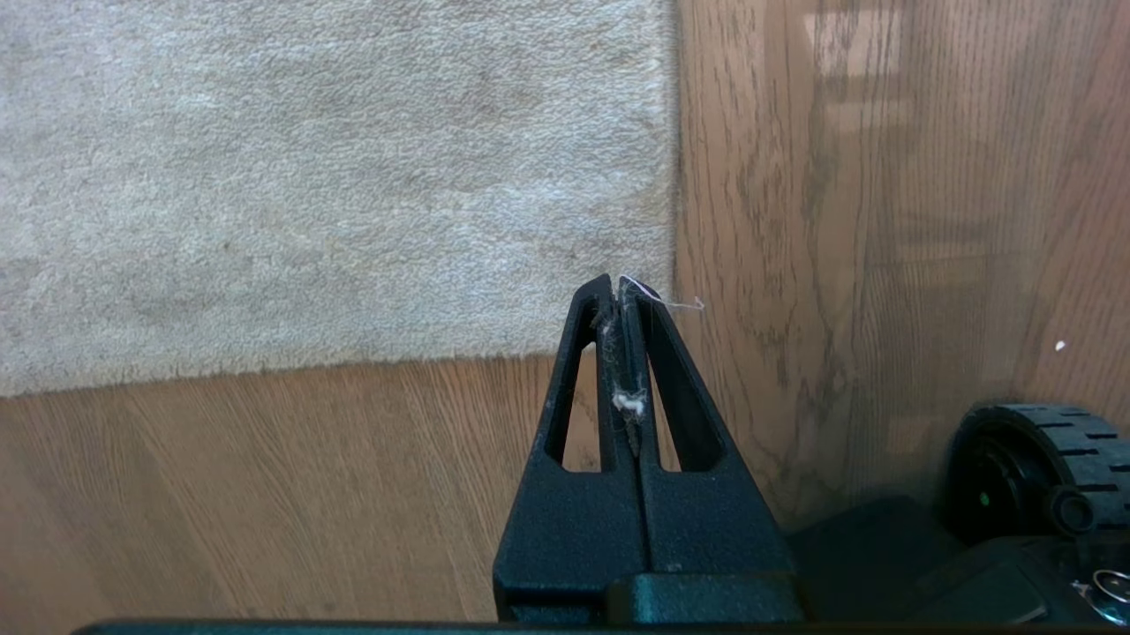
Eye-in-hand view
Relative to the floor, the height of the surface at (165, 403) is 0.0 cm.
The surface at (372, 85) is 1.5 cm above the floor.
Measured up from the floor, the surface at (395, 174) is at 1.6 cm.
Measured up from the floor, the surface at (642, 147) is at 1.6 cm.
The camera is 43.1 cm above the floor.
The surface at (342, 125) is 1.5 cm above the floor.
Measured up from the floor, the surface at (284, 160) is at 1.5 cm.
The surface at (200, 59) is 1.5 cm above the floor.
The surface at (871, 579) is 13.2 cm above the floor.
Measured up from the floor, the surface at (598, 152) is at 1.7 cm.
